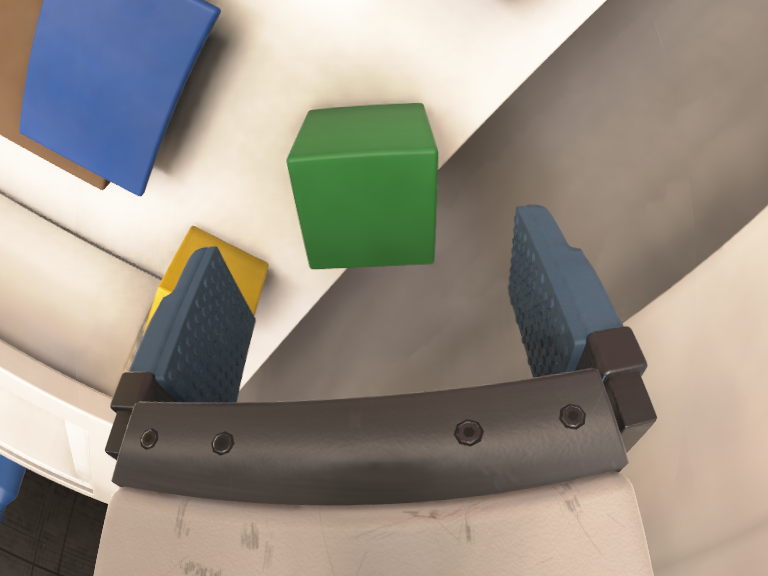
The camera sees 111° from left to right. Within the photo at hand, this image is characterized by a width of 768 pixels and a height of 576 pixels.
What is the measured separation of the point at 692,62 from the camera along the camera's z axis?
31.2 cm

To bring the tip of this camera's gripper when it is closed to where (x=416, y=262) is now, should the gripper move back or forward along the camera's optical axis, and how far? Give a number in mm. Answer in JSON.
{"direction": "forward", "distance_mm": 39}

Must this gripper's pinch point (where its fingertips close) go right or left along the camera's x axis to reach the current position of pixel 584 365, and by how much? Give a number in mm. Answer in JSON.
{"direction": "right", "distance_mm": 49}

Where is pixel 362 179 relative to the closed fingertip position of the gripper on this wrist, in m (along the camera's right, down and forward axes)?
(-0.003, -0.033, 0.010)

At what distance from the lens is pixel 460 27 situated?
0.146m

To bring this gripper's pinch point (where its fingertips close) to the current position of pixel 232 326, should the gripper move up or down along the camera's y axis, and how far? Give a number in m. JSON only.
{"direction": "down", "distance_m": 0.019}

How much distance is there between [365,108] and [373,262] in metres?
0.071

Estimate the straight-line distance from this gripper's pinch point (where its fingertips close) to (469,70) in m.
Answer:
0.107

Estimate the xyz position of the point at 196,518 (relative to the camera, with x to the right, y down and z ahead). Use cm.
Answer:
(-3.1, 3.8, 5.3)

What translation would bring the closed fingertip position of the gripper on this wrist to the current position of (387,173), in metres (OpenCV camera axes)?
(0.006, -0.035, 0.008)

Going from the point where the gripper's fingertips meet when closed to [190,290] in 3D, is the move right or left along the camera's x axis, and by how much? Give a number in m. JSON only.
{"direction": "left", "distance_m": 0.052}

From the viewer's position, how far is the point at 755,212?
0.221m

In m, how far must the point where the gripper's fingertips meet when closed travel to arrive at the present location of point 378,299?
0.598

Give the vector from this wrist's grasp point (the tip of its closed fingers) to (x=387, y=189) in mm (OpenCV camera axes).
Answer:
(6, -30, 13)

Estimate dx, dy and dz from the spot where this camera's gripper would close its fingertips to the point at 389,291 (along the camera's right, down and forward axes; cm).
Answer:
(1.5, 1.3, 57.5)

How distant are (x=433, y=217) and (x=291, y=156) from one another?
59 millimetres

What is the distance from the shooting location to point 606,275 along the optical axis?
341 mm

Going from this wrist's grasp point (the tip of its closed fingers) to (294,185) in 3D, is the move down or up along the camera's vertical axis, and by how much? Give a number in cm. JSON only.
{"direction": "up", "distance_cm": 3.2}

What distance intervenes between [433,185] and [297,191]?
0.051 metres

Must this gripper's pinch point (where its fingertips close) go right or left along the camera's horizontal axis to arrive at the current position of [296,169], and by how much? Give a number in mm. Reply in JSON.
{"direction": "left", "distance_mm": 27}
